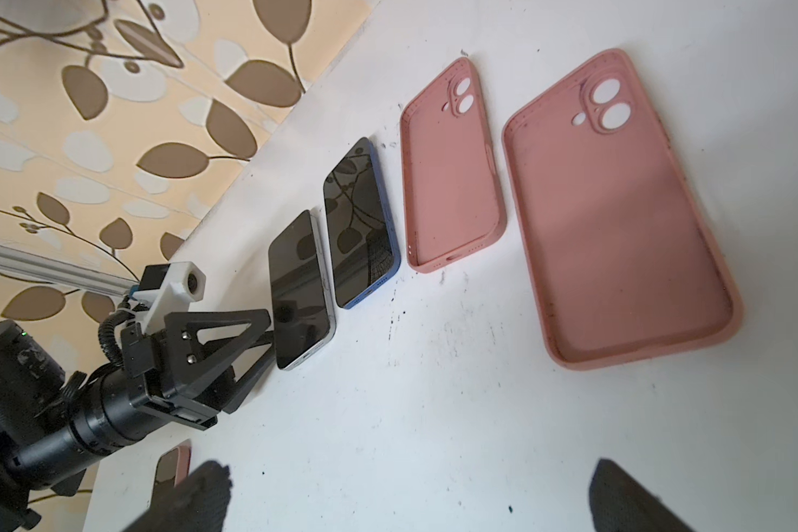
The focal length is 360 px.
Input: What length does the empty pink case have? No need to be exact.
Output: Roughly 15 cm.
